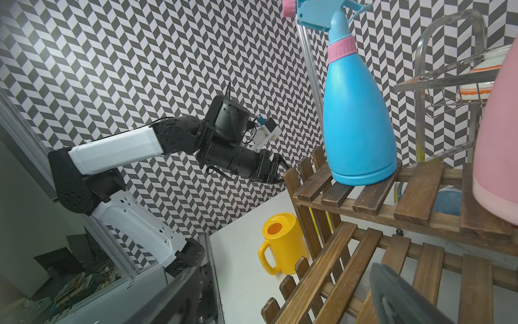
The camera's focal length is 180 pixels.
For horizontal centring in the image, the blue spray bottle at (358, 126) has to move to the left.
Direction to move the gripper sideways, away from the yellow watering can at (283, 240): left.
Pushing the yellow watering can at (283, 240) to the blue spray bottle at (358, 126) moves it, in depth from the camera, closer
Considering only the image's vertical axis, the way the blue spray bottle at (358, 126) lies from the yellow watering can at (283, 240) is up.
